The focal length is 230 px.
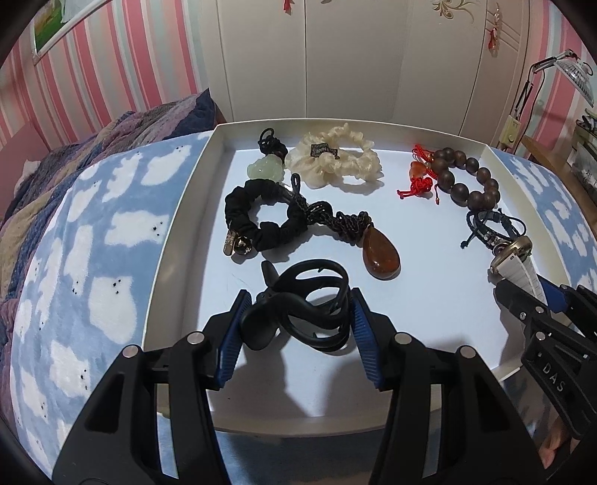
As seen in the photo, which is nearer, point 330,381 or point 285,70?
point 330,381

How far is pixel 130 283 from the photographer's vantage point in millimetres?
137

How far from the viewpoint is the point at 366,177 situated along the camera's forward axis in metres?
0.201

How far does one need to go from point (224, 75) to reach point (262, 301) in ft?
3.135

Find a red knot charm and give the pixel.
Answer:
(420, 182)

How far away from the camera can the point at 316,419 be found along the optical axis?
94mm

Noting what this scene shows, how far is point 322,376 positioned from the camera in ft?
0.359

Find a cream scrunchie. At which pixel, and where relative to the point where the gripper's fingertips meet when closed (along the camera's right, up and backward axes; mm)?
(336, 164), offset (30, 92, -40)

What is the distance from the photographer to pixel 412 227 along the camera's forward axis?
168 mm

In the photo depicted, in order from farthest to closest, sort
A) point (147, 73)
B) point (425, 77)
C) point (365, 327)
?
point (147, 73)
point (425, 77)
point (365, 327)

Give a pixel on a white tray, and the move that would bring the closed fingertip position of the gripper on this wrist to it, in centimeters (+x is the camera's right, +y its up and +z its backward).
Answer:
[187,224], offset (-7.6, 4.4, -1.4)

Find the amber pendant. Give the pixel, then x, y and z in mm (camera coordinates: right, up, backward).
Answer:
(381, 257), at (53, -12, -140)

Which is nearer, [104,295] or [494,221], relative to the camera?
[104,295]

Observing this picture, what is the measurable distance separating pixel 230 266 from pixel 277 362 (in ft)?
0.230

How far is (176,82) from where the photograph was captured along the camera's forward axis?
3.706ft

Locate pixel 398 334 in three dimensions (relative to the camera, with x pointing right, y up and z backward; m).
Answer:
(0.038, -0.036, -0.076)

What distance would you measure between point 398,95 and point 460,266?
97.0 centimetres

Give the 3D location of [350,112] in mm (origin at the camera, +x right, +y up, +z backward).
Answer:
(229, 548, -885)

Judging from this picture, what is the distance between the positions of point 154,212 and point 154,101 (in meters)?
1.673

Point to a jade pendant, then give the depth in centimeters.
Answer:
[265,168], 19.5 centimeters

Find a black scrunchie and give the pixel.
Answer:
[261, 220]

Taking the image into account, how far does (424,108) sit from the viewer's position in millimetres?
828

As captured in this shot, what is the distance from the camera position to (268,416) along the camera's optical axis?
0.314 feet
